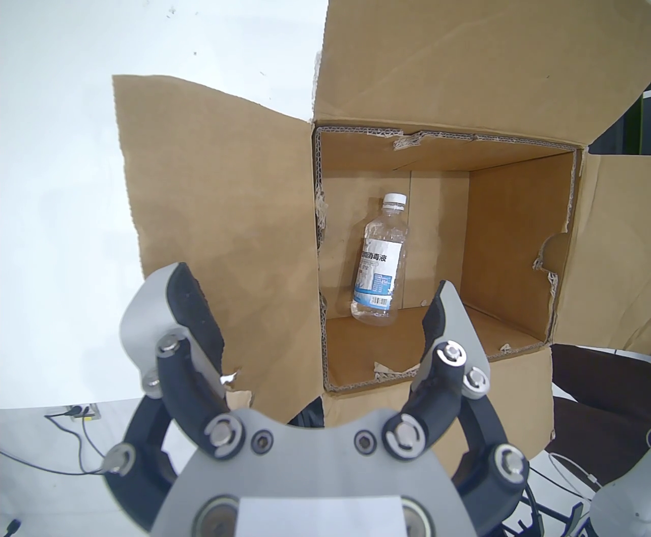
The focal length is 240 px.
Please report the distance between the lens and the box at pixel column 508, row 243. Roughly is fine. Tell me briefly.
Roughly 33 cm from the viewpoint.

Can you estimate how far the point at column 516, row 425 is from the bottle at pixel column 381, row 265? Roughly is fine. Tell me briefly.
My estimate is 25 cm.

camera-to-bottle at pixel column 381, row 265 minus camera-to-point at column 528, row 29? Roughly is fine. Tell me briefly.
Close to 18 cm.

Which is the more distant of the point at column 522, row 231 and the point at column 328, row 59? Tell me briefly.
The point at column 522, row 231 sits farther back.

